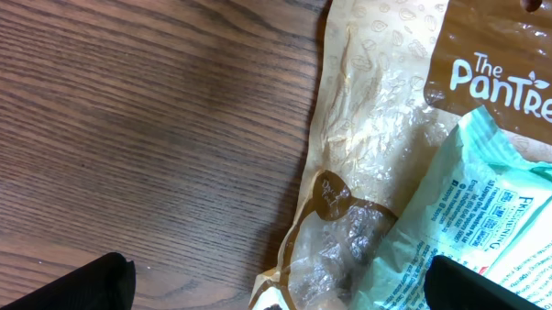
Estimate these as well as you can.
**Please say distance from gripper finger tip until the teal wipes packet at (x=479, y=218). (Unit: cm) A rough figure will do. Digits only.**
7

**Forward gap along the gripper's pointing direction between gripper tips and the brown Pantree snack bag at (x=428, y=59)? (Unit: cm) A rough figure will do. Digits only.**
5

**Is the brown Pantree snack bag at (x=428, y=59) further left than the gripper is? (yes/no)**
no

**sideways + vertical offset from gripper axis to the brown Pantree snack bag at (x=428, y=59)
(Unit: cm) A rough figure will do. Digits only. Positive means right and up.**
(6, 6)

